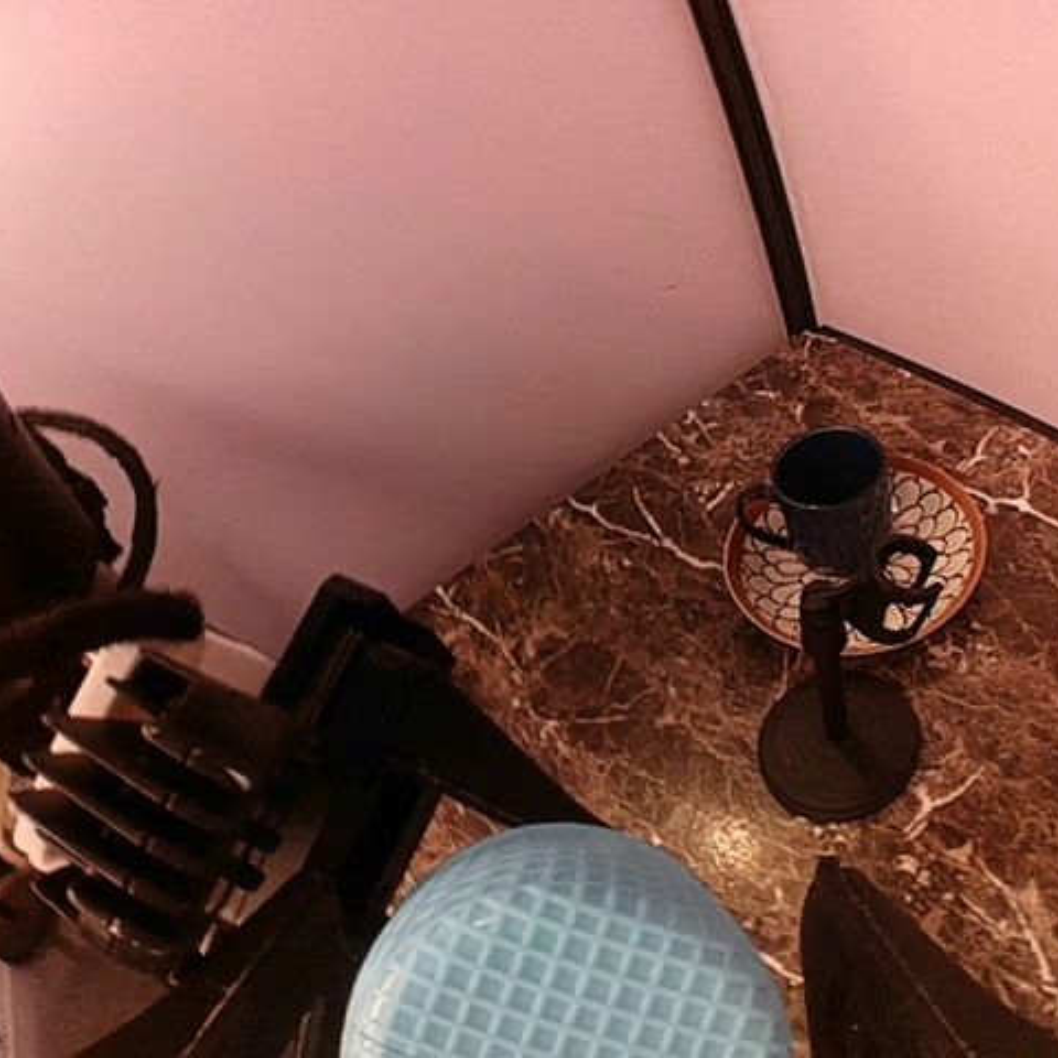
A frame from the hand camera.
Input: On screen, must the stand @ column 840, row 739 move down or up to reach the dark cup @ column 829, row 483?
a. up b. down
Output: a
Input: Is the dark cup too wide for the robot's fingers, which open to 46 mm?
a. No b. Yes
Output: b
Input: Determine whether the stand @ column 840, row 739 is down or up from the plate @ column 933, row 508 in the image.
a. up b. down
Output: b
